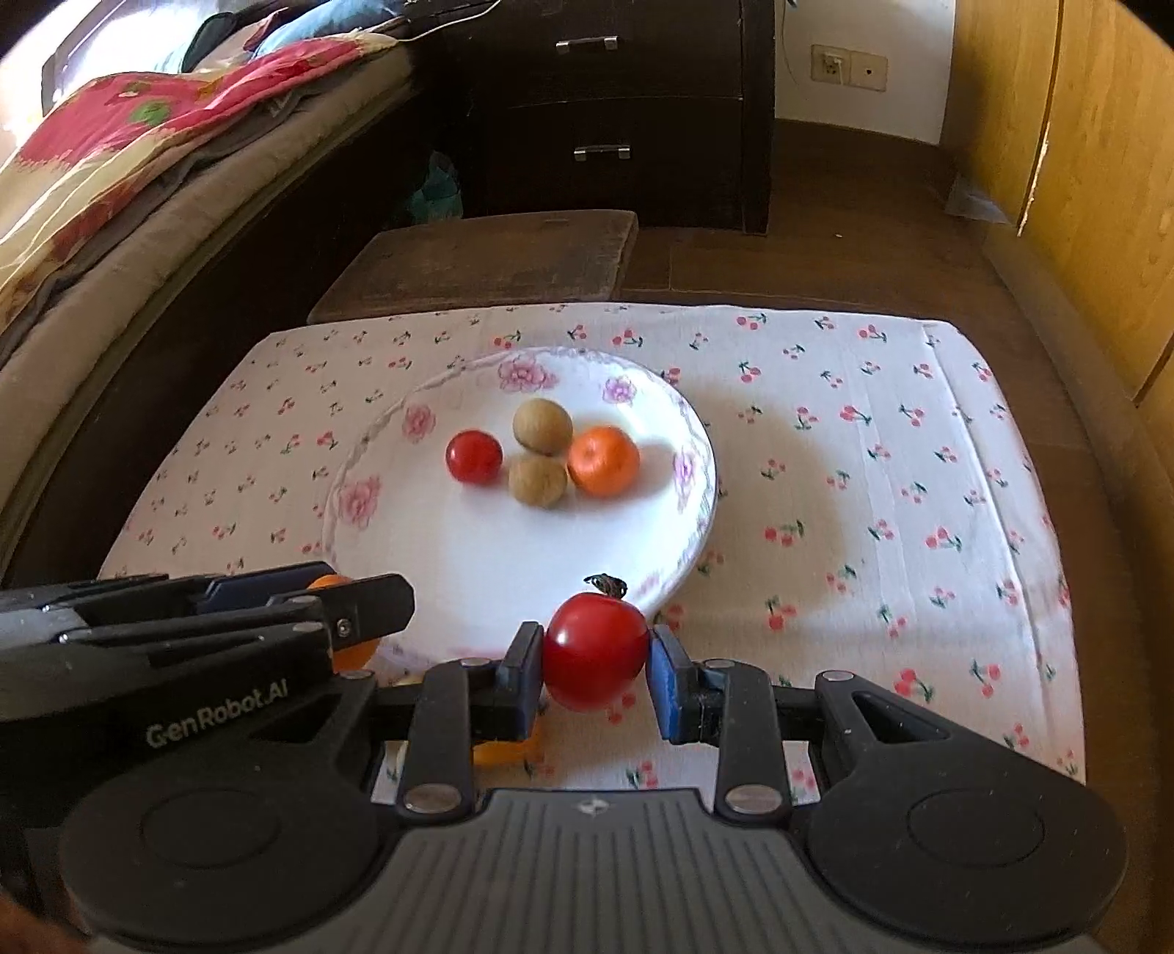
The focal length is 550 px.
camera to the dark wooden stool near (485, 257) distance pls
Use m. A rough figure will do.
0.43 m.
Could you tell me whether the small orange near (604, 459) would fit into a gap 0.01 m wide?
No.
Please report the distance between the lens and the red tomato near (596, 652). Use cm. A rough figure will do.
13 cm.
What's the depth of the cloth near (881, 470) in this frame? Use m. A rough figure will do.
0.25 m.
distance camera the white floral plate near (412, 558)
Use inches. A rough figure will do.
10 in.
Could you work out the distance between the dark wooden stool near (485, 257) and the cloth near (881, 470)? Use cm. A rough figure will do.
36 cm.
